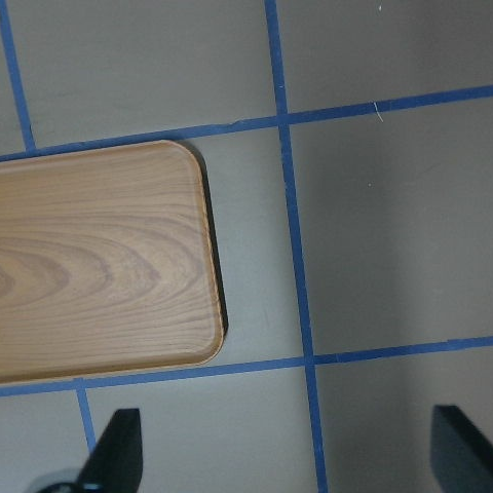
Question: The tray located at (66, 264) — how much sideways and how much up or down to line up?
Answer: Move the gripper 192 millimetres left and 8 millimetres up.

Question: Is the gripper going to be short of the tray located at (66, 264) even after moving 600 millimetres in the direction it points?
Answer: no

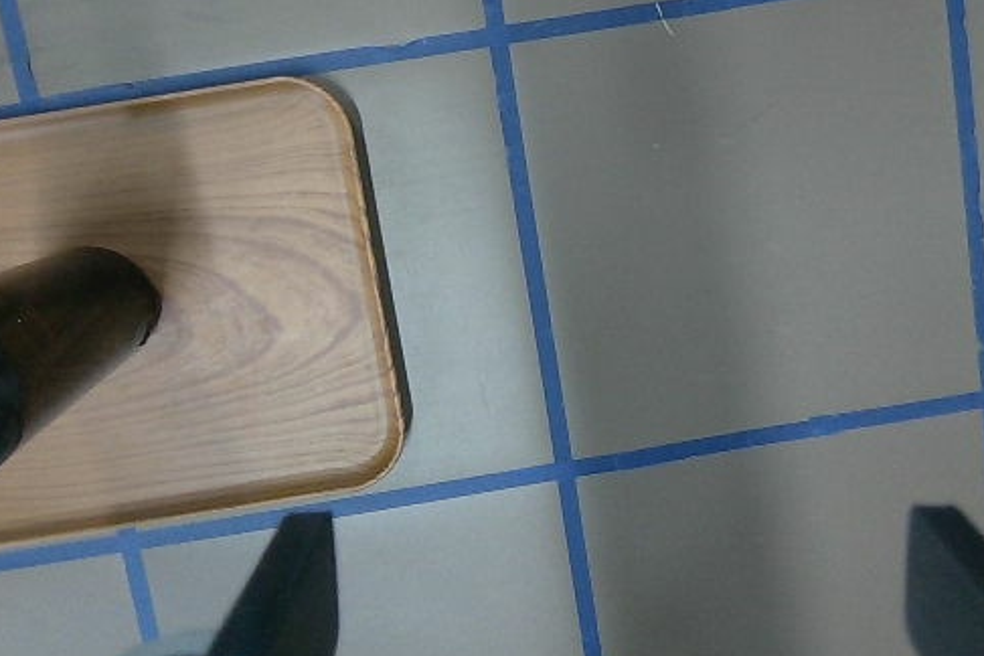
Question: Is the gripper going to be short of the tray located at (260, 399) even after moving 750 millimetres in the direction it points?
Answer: no

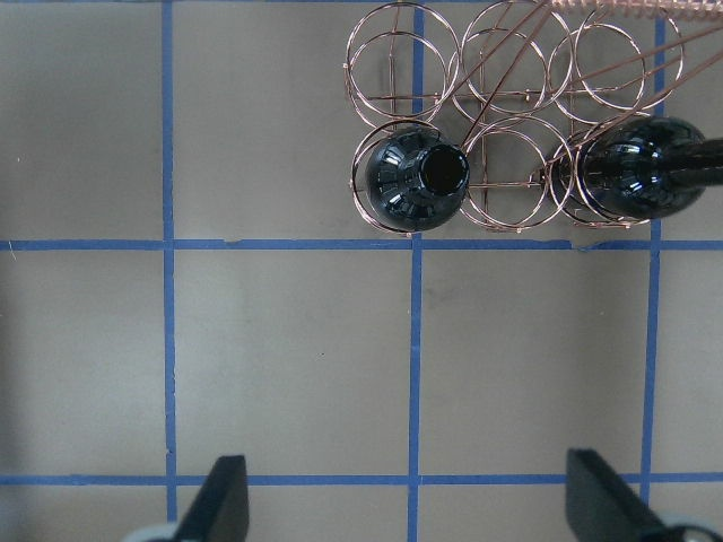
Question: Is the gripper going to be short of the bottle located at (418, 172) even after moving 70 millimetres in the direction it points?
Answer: yes

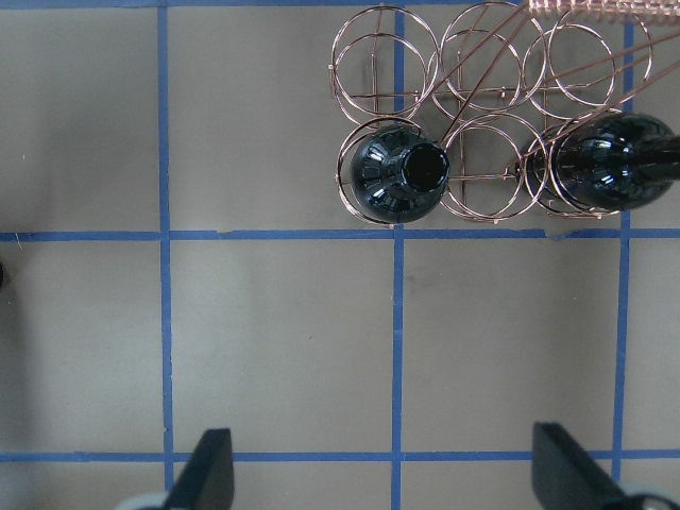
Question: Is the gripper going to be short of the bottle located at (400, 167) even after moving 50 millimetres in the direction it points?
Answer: yes

